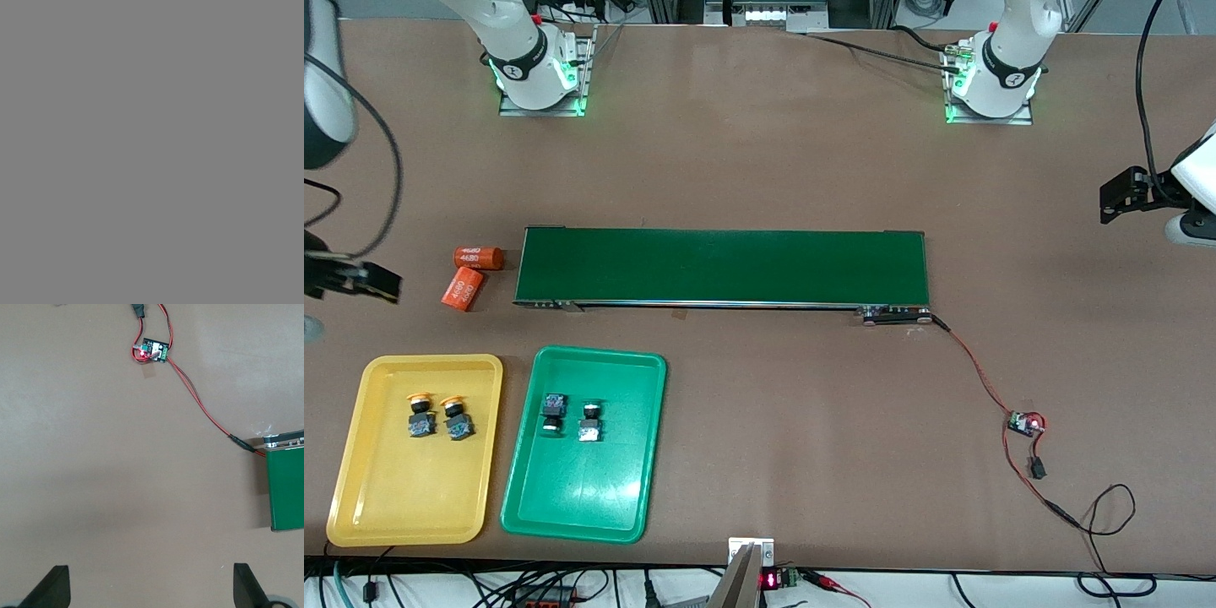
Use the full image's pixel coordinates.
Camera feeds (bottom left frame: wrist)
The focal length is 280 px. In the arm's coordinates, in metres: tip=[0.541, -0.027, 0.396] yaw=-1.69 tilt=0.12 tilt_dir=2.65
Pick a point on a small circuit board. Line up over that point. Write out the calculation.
Small circuit board: pixel (153, 351)
Spot straight below the gripper: (174, 456)
Error right in the picture: about -0.034 m
Error up in the picture: about 0.200 m
Picture right, in the arm's axes = (cos(yaw), sin(yaw)) = (cos(-1.69), sin(-1.69)) = (-0.119, -0.993)
Picture up, in the arm's axes = (-sin(yaw), cos(yaw)) = (0.993, -0.119)
Move = error right * picture right + error up * picture up = -0.034 * (-0.119, -0.993) + 0.200 * (0.993, -0.119) = (0.203, 0.010) m
Goal = tip + move = (0.541, -0.027) + (0.203, 0.010) = (0.744, -0.017) m
Distance to move = sqrt(0.203^2 + 0.010^2) = 0.203 m
Already lined up (within 0.02 m)? 0.203 >= 0.02, so no
